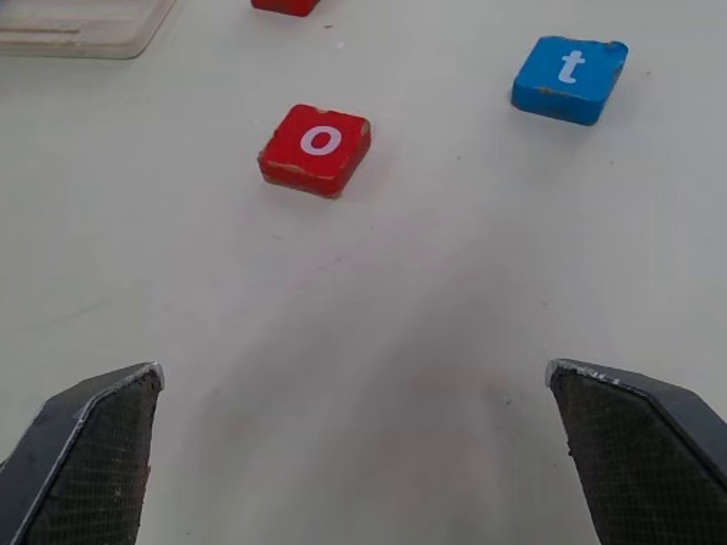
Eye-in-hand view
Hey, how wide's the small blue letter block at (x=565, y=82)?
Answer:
29 millimeters.
